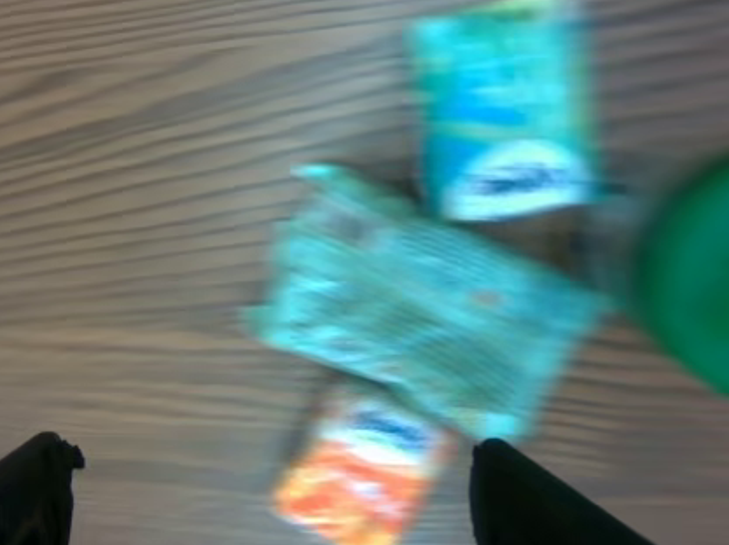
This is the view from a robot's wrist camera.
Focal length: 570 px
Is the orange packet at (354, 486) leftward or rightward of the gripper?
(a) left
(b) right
(b) right

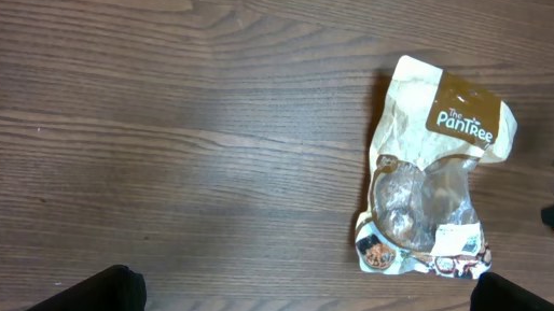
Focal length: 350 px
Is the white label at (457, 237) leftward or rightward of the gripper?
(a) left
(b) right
(b) right

